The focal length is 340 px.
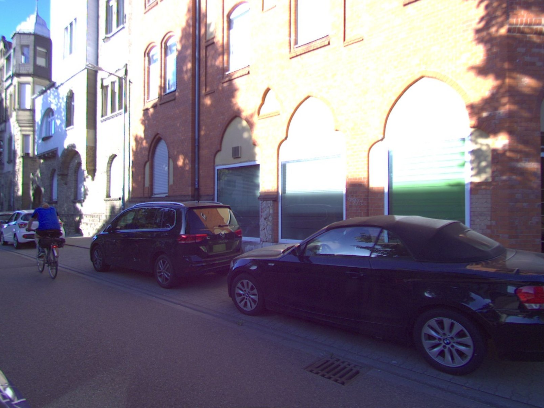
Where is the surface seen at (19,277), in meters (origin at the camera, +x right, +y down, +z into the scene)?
(-5.67, 1.62, 7.42)

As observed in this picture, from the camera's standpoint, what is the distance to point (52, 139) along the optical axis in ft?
65.6

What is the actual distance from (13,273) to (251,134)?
7.04 meters

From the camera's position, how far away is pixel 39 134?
71.0 feet

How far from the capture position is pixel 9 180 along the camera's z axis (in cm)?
2813

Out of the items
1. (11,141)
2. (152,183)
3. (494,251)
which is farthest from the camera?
(11,141)

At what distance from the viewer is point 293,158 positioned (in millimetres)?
9102

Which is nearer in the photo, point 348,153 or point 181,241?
point 181,241

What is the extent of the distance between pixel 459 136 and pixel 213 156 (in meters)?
7.16

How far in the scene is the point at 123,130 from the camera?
48.1ft

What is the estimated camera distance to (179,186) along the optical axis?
1186 centimetres

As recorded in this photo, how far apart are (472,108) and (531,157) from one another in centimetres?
127

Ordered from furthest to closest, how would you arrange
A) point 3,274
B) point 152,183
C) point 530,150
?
1. point 152,183
2. point 3,274
3. point 530,150

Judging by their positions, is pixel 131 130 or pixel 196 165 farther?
pixel 131 130

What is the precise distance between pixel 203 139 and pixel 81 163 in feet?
34.4

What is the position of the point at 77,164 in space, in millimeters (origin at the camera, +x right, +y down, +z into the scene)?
(-10905, -2139, 18657)

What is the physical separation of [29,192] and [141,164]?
1862cm

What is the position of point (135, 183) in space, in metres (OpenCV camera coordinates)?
(-5.62, -0.82, 13.82)

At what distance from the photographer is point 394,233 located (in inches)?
144

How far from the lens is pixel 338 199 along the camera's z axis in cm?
3193

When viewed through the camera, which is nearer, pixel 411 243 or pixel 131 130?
pixel 411 243

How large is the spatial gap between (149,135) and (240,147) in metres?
4.88

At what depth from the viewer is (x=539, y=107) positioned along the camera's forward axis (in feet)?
20.0
